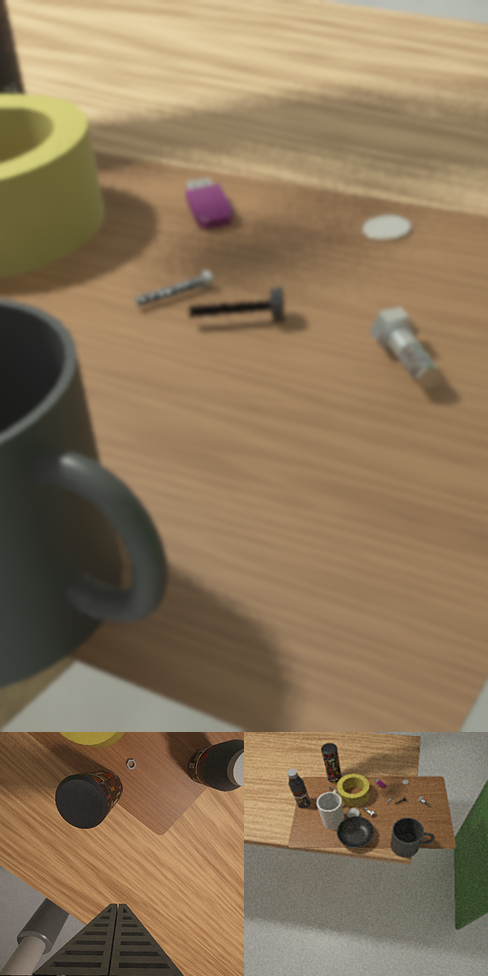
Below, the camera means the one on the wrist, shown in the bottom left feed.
What is the distance between the camera and the can located at (88,797) (centimeters)?
17.6 cm
What's the depth to the surface at (130,776) (centimeters)?
28.6 cm
Give the depth of the bottle located at (230,765) relative to the camera. Use centimeters.
14.8 cm
Distance, the nut located at (128,763) to the surface at (85,813) (centimeters)?
13.8 cm
Depth check: is the surface at (195,749) in front of the surface at (15,767) from the camera's point of view? (yes/no)
yes
Can you tell if the surface at (133,908) is closer to the camera than the surface at (203,794)? (yes/no)
no
The bottle located at (230,765) from the can located at (88,797), distance (centimeters)?
12.9 cm
What's the depth of the nut located at (128,763) in this frame (centimeters)?
27.2 cm
